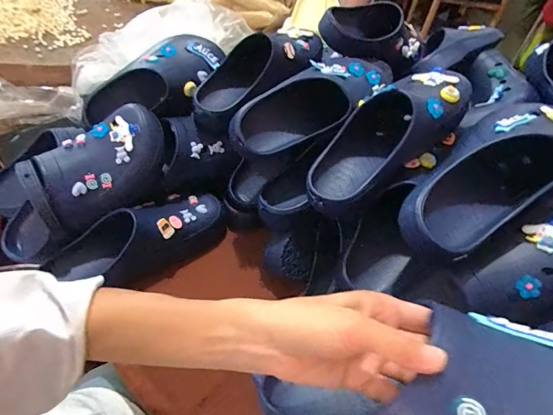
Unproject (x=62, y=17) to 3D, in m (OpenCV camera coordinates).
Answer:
(-0.630, -0.558, 1.078)

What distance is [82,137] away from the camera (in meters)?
0.553

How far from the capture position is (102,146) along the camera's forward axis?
1.828 ft

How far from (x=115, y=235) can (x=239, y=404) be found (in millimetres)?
311

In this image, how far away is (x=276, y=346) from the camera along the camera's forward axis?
24.4cm

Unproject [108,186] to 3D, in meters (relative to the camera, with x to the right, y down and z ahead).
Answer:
(-0.253, -0.032, 0.556)

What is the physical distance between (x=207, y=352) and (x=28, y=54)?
45.29 inches

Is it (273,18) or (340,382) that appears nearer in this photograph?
(340,382)

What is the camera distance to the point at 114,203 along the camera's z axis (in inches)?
22.78

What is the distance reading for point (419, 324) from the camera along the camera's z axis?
0.255 m

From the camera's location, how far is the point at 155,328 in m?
0.298

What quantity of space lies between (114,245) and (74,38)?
2.659 ft

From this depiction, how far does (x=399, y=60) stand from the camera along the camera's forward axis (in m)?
0.761

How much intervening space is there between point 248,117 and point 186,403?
1.342 ft

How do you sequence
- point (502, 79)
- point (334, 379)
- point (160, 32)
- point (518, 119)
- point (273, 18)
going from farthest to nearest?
1. point (273, 18)
2. point (160, 32)
3. point (502, 79)
4. point (518, 119)
5. point (334, 379)

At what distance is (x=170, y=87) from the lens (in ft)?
2.096

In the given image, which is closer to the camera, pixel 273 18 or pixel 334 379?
pixel 334 379

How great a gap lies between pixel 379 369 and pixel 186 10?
2.681 feet

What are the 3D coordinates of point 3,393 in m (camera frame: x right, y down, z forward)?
(-0.226, 0.154, 0.304)

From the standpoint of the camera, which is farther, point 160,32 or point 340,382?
point 160,32

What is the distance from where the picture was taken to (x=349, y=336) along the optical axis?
0.740 feet

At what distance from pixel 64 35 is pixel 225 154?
0.770 m

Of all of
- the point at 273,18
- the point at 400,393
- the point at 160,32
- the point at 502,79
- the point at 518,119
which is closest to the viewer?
the point at 400,393
